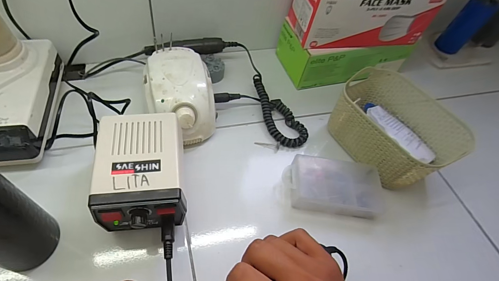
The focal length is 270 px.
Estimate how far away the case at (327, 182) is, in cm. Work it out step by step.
Opposite edges: (286, 180), (381, 194)
Real size ≈ 13.6 cm
Apparent size = sqrt((381 - 286)^2 + (194 - 180)^2) = 96 px
Distance from the camera = focal length * real size / apparent size = 270 * 13.6 / 96 = 38.2 cm
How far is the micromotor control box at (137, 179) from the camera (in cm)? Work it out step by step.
Opposite edges: (137, 114), (137, 229)
Real size ≈ 14.5 cm
Apparent size = 229 - 114 = 115 px
Distance from the camera = focal length * real size / apparent size = 270 * 14.5 / 115 = 34.0 cm
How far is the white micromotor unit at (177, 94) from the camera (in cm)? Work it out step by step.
Opposite edges: (184, 47), (185, 146)
Real size ≈ 15.5 cm
Apparent size = sqrt((185 - 184)^2 + (146 - 47)^2) = 99 px
Distance from the camera = focal length * real size / apparent size = 270 * 15.5 / 99 = 42.3 cm
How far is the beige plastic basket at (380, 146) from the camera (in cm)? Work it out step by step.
Opposite edges: (349, 78), (446, 166)
Real size ≈ 19.9 cm
Apparent size = sqrt((446 - 349)^2 + (166 - 78)^2) = 131 px
Distance from the camera = focal length * real size / apparent size = 270 * 19.9 / 131 = 41.0 cm
